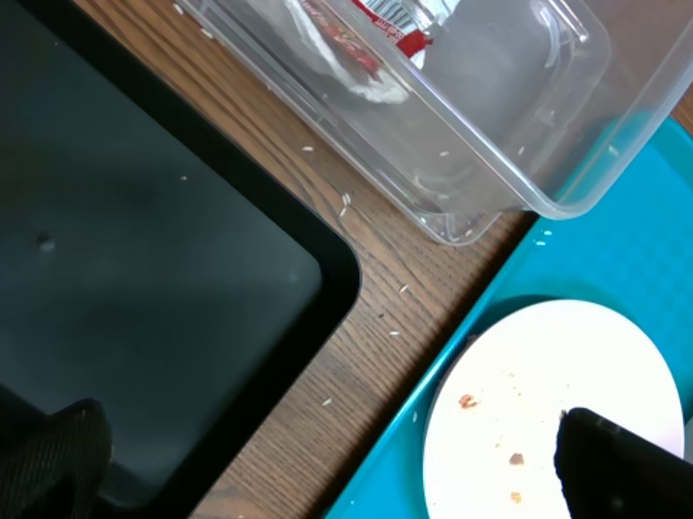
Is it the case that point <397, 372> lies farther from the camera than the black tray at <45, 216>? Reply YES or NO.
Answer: YES.
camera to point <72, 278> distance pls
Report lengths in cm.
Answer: 23.2 cm.
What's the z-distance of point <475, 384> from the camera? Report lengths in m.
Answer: 0.286 m.
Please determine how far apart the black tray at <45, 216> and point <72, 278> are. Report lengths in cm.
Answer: 3.3 cm.
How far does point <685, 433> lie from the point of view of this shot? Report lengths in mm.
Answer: 329 mm.
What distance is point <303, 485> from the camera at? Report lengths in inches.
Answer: 10.4 in.
